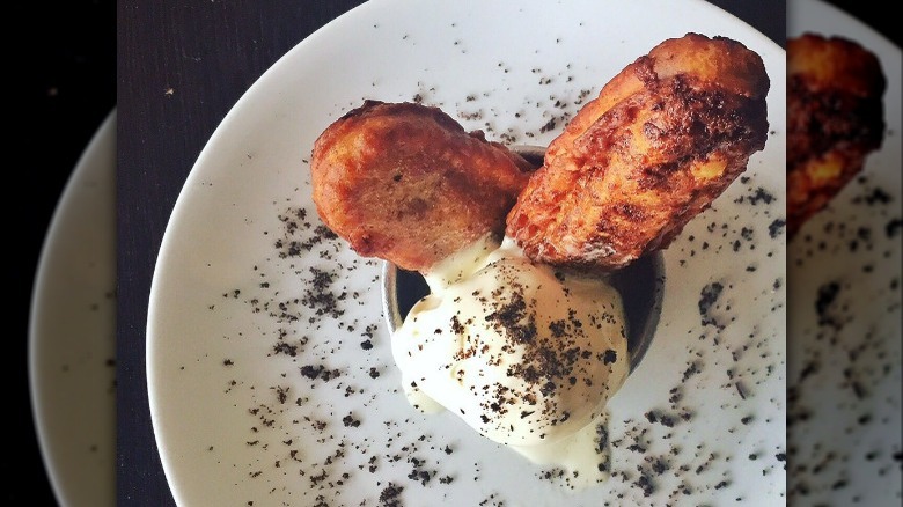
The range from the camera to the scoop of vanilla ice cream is three hundred forty-six millimetres.
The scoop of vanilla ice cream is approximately sixty-eight millimetres in width.
